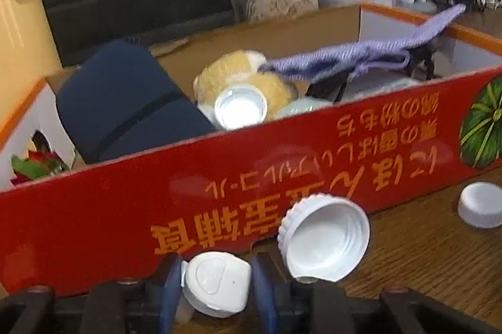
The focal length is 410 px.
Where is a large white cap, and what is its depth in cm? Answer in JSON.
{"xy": [323, 239], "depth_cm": 18.0}
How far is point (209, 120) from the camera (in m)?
0.239
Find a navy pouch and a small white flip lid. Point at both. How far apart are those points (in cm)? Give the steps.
Navy pouch: at (132, 101), depth ~ 22.9 cm
Small white flip lid: at (215, 284), depth ~ 15.4 cm
Offset across the image ~ 9.4 cm
Depth offset = 22.9 - 15.4 = 7.5 cm
Distance = sqrt(offset across the image**2 + depth offset**2) = sqrt(9.4**2 + 7.5**2) = 12.0 cm
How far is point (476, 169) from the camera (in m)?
0.216
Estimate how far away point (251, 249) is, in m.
0.207
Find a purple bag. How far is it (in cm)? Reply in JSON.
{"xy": [359, 52], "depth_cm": 20.9}
